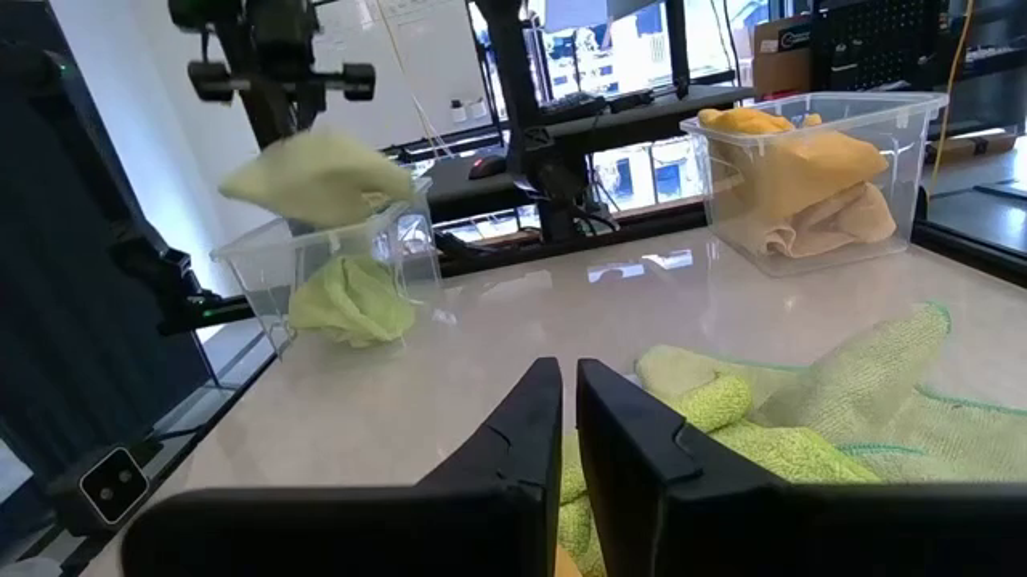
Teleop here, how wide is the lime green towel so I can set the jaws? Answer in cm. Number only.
12.4
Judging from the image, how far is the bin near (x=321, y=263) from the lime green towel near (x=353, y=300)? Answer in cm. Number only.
4.8
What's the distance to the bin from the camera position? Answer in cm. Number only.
52.0
